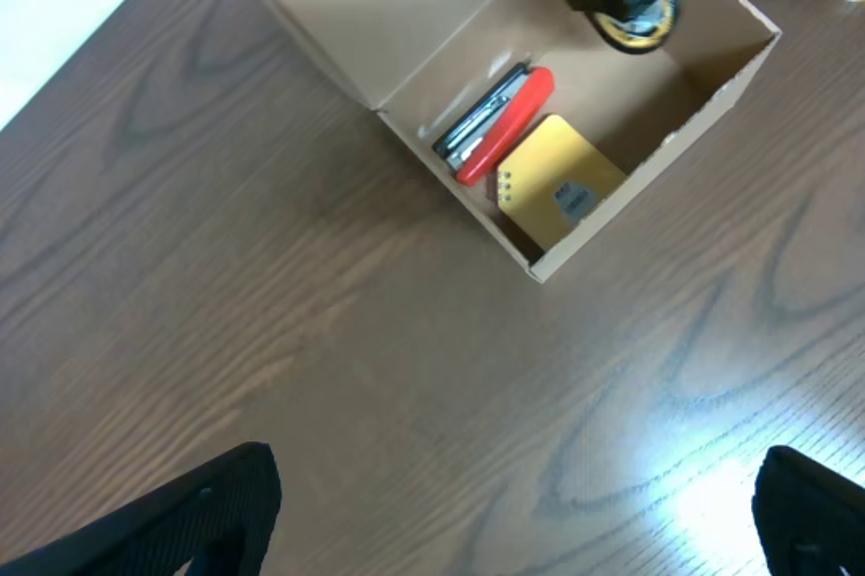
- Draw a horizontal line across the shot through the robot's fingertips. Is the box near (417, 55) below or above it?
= above
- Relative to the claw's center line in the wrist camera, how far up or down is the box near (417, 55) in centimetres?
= up: 6.1
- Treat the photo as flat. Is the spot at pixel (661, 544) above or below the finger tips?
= below
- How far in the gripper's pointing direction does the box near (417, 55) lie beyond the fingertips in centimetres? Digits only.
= 26.5
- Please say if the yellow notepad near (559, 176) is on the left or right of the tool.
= right
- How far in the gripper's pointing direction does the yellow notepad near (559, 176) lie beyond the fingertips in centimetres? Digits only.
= 30.5
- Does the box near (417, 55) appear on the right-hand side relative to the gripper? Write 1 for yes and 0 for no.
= 0
